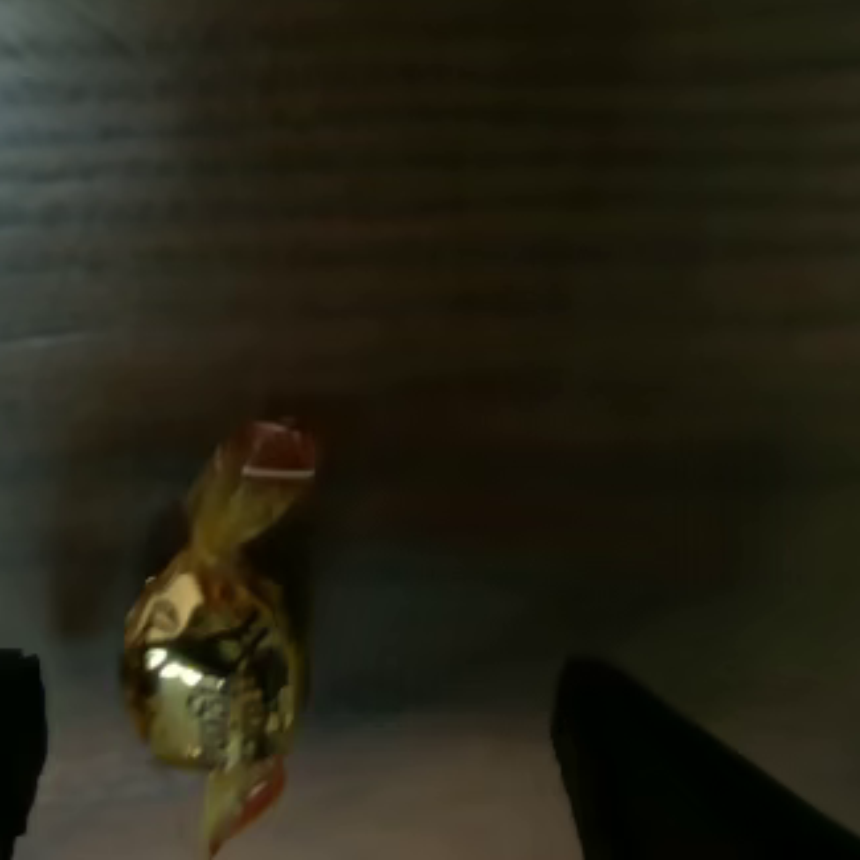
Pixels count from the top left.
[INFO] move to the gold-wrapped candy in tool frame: left by 1 centimeter, up by 1 centimeter, back by 0 centimeters
